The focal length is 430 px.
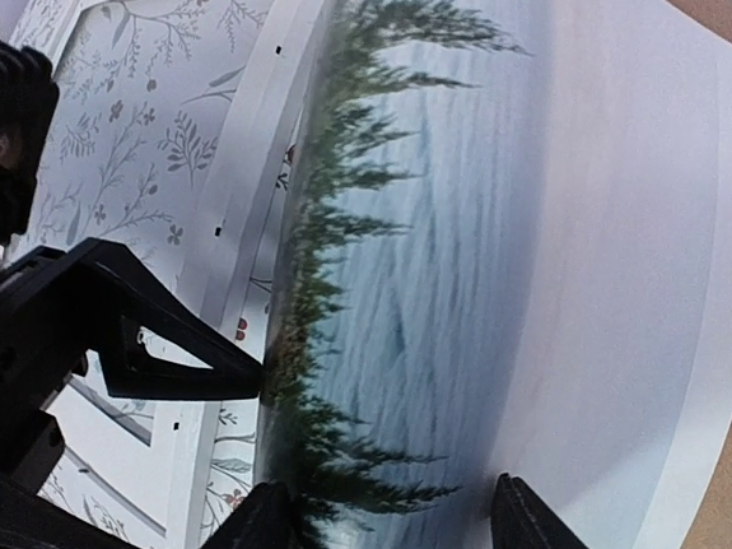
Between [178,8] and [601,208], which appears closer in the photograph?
[601,208]

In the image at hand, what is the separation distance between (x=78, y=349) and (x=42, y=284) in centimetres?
4.0

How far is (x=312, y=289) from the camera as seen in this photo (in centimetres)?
8.5

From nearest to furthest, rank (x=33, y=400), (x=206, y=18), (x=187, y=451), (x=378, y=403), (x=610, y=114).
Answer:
(x=378, y=403), (x=33, y=400), (x=610, y=114), (x=187, y=451), (x=206, y=18)

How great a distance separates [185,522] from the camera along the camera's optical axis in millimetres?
215

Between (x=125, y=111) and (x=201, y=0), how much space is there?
0.316ft

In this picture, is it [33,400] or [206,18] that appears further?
[206,18]

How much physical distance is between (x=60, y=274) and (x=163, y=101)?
0.17 meters

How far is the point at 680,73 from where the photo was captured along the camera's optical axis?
0.462 feet

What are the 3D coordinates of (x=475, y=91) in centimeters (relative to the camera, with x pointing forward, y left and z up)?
(8.0, -2.2, 3.7)

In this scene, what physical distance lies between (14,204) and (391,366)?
104 millimetres

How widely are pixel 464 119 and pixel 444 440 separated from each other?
62 mm

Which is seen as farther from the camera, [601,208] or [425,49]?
[601,208]

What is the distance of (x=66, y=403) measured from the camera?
0.26 m

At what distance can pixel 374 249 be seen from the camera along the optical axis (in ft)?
0.27

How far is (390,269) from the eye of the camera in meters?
0.08

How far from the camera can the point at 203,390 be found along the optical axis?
15.4 centimetres

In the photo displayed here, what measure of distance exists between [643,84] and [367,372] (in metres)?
0.16

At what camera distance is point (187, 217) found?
9.15 inches

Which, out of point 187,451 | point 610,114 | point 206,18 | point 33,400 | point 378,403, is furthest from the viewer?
point 206,18

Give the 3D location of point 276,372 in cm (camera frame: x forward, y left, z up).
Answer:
(8.8, 1.9, -2.0)

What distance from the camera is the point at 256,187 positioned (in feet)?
0.71

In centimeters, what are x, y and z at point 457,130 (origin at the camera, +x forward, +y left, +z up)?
(8.0, -1.8, 2.8)
